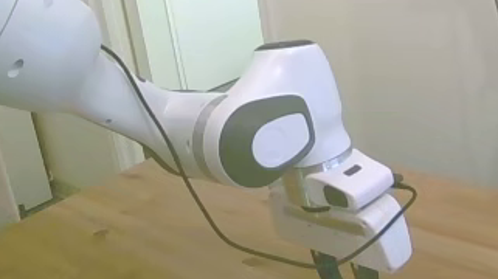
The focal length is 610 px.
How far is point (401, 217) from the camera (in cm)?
63.9
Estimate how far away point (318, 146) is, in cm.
64.8
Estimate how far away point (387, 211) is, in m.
0.631
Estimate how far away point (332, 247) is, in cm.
69.3
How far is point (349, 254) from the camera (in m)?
0.673
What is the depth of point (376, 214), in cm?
62.4
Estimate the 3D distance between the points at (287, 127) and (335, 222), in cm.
14.9
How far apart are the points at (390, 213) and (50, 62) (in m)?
0.365
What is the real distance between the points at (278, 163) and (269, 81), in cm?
8.3
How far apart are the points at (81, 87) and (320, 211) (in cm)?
30.0
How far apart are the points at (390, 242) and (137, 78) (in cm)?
31.0
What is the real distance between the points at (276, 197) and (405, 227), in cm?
17.7
